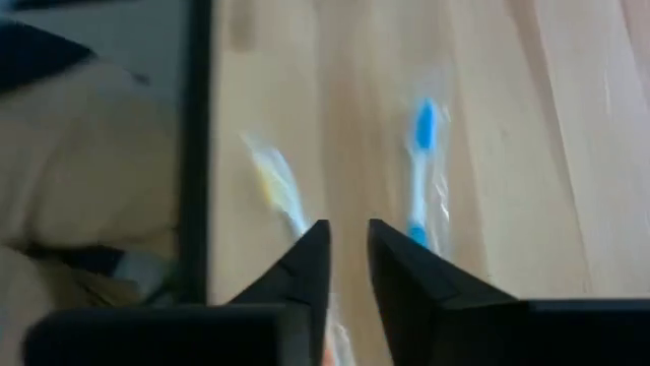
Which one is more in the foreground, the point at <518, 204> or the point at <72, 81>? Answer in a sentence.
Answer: The point at <518, 204> is nearer the lens.
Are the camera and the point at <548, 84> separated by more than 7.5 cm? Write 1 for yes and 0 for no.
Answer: 1
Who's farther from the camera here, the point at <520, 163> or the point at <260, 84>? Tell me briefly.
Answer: Probably the point at <260, 84>.
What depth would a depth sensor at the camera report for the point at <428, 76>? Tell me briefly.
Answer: 18.1 cm.
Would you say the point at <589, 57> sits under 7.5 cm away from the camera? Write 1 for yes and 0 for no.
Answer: 0
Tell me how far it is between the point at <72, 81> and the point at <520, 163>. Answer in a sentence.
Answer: They're about 26.8 cm apart.
